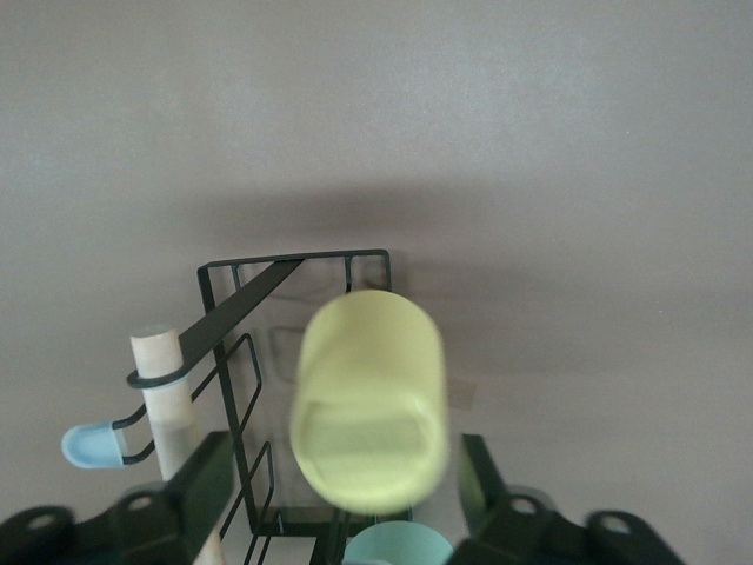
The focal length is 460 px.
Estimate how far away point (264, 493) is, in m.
0.37
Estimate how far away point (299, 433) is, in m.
0.18
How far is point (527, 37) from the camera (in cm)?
26.4
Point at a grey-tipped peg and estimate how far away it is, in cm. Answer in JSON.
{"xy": [172, 414], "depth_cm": 14.9}
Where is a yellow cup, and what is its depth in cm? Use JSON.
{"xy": [371, 401], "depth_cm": 17.7}
